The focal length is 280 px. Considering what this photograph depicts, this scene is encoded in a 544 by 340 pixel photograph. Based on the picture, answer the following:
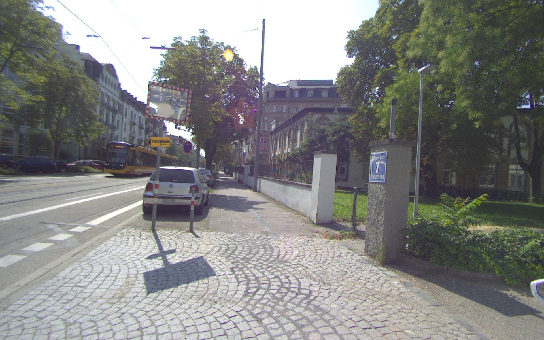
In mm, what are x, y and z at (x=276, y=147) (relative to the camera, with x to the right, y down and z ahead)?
(301, -3658, 43014)

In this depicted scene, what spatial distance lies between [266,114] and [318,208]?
174ft

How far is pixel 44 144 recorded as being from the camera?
118 feet

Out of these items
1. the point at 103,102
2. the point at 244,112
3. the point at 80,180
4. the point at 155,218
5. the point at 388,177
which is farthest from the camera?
the point at 103,102

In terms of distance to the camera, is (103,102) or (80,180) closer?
(80,180)

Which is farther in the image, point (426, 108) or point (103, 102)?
point (103, 102)

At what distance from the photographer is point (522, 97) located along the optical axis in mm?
7815

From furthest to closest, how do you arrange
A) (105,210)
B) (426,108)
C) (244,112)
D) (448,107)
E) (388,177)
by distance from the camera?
(244,112) > (426,108) > (448,107) > (105,210) > (388,177)

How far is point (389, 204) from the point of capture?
4.55 metres

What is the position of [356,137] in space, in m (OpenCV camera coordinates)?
(6.05, -2.43, 20.60)

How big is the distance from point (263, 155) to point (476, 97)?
5047 cm

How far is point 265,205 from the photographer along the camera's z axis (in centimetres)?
1060

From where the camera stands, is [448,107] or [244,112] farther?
[244,112]

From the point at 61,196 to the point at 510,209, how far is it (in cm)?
1796

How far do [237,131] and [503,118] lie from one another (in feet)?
85.7

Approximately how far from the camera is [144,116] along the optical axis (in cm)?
572

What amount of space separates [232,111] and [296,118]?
757 cm

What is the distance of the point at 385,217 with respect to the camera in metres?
4.51

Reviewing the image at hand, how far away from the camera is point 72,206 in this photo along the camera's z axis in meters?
8.12

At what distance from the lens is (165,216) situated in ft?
25.2

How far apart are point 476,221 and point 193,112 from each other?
1361 cm

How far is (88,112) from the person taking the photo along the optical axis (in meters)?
31.4

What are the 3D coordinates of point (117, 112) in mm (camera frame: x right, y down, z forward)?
(-36159, -13231, 64431)
